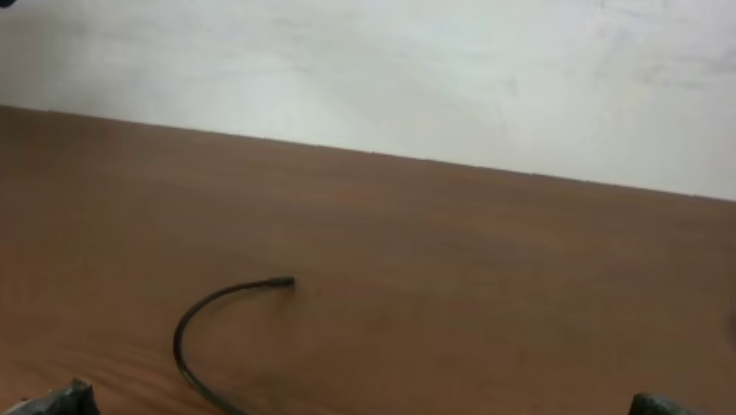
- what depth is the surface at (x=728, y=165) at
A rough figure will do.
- 0.55 metres
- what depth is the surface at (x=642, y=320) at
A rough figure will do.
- 0.39 metres
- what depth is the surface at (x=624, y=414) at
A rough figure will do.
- 0.31 metres
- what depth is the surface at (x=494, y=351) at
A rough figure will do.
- 0.36 metres
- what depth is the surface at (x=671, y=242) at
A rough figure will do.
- 0.49 metres
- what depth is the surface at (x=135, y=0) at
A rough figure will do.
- 0.69 metres
